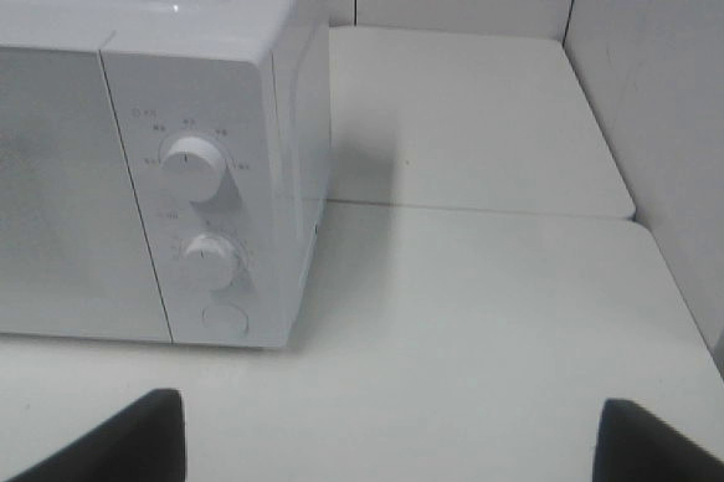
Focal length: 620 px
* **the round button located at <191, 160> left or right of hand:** left
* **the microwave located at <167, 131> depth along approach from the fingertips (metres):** 0.28
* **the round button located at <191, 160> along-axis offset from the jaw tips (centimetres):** 27
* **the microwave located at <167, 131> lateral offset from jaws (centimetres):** 13 left
